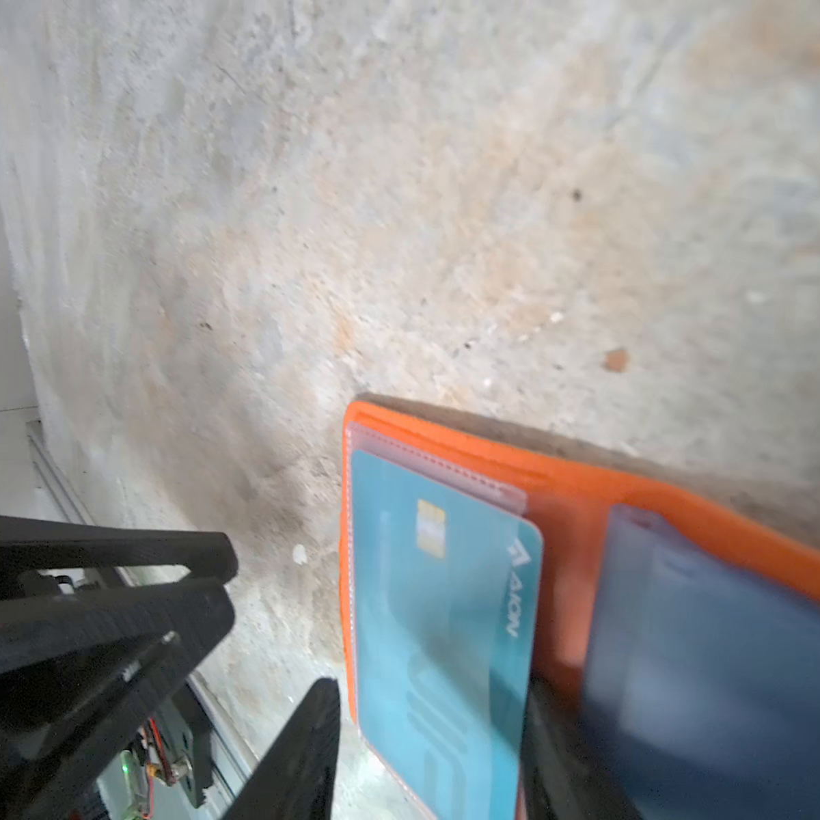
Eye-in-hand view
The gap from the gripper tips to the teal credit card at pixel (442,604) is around 1.9 cm.
